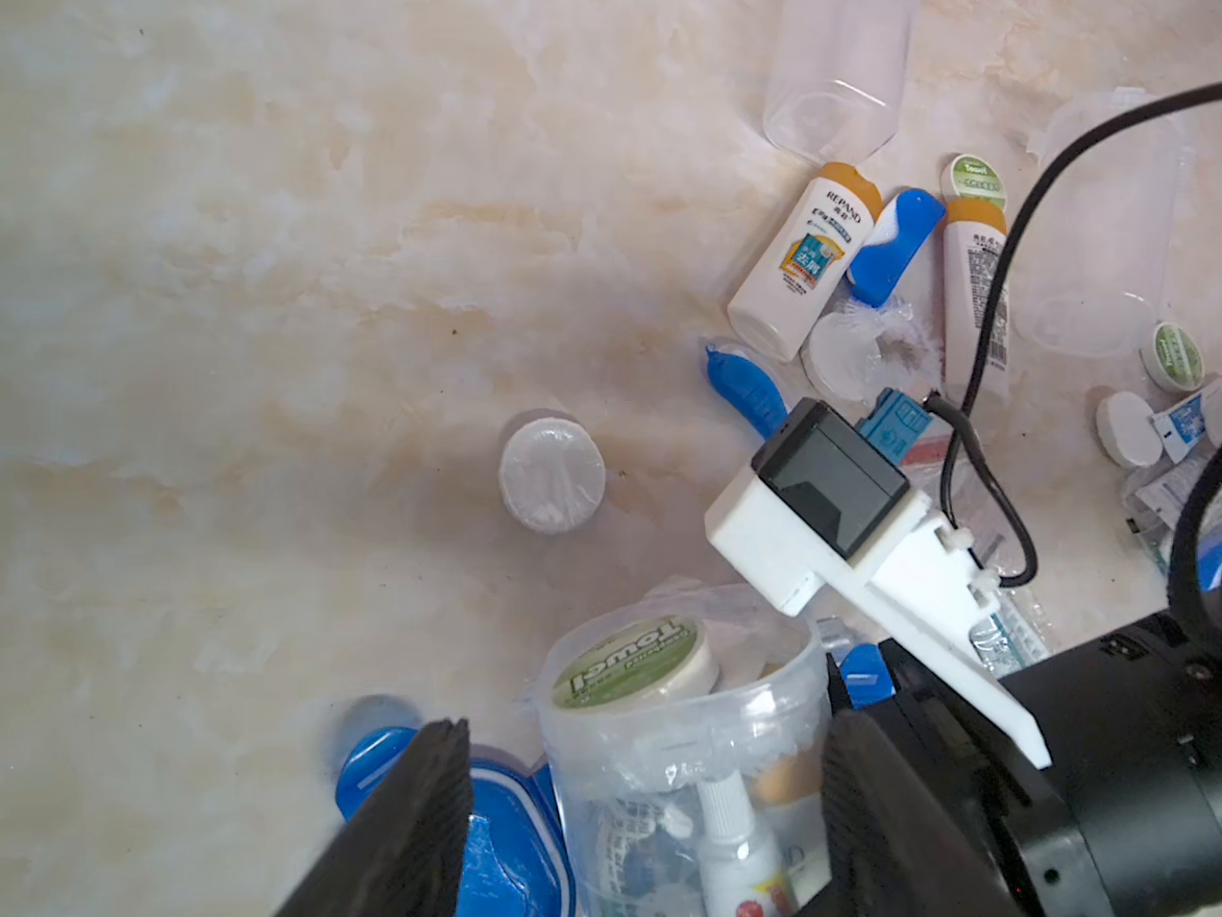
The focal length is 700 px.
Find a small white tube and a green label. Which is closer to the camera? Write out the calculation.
Small white tube: at (735, 861), depth: about 15.8 cm
Green label: at (631, 660), depth: about 17.9 cm
Comparison: 15.8 < 17.9
Closer: small white tube
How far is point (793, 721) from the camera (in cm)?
15.9
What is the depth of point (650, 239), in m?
0.358
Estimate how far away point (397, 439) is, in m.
0.286
